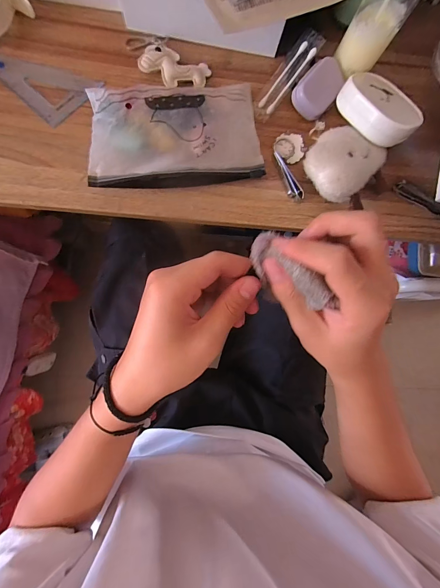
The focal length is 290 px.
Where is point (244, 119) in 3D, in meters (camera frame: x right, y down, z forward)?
(0.024, -0.172, 0.286)

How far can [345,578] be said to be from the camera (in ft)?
0.729

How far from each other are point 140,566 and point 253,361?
0.286 metres

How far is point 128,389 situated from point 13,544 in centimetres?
19.4

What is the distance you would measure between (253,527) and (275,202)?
12.70 inches

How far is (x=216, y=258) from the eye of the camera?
198mm

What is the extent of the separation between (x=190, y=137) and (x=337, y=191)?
0.150m

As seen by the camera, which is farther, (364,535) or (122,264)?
(122,264)

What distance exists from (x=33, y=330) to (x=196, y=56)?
679 millimetres

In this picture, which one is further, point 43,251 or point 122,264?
point 43,251

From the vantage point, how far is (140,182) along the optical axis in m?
0.281

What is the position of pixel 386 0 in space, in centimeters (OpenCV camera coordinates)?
(14.7, -25.9, 25.7)

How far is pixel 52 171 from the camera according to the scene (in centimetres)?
29.0

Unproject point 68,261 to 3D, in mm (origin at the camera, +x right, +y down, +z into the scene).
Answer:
(-493, -106, 948)

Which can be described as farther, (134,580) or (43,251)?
(43,251)

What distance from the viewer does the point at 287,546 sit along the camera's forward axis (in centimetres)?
26.0

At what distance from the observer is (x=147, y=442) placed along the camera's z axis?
0.417 metres

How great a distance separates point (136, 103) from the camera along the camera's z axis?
274 millimetres

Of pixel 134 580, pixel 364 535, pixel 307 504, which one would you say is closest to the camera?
pixel 134 580

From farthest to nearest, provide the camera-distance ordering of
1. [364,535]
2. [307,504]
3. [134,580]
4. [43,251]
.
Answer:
[43,251] → [307,504] → [364,535] → [134,580]

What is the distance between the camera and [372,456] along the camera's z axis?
11.47 inches

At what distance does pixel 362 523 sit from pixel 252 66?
470 mm

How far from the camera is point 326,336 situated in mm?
207
